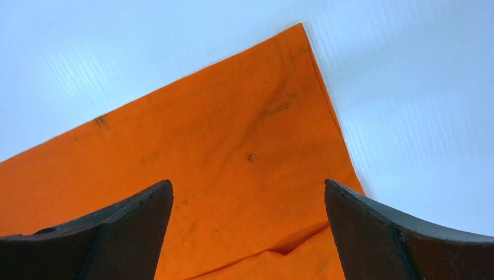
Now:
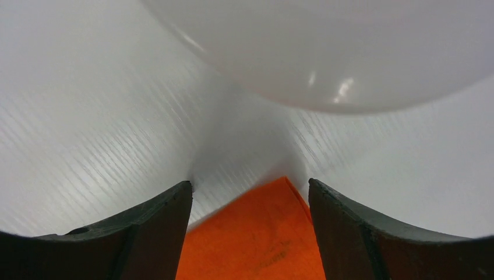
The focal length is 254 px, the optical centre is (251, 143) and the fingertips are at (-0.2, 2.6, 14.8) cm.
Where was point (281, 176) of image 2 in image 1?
[295, 25]
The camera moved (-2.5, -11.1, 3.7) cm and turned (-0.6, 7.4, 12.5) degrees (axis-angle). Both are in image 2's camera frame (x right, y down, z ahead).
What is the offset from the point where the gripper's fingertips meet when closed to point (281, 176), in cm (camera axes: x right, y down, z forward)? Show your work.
Match in image 1: (295, 25)
Lens distortion: small
With the camera's turn undone = (295, 25) rotated by (0.6, -7.4, -12.5) degrees = (235, 19)
Shift in y = 19 - 176 = -157 px
Pixels from centre = 19 - 143 = -124 px
Depth = (focal length · move down - pixels from centre · move ahead) / shift = (254 · (-11.1) - (-124) · 3.7) / (-157) = (-2819.4 - (-458.8)) / (-157) = -2360.6 / (-157) = 15.0 cm
Right of the camera = (x - centre x) · depth / focal length = (281 - 251) · 15.0 / 254 = 1.8 cm
Down from the camera = (y - centre y) · depth / focal length = (176 - 143) · 15.0 / 254 = 1.9 cm
From the fingertips = (right, down, depth) - fingertips = (1.8, 1.9, 15.0) - (-0.2, 2.6, 14.8) = (2.0, -0.7, 0.2) cm
Is that point where the fingertips would close? maybe
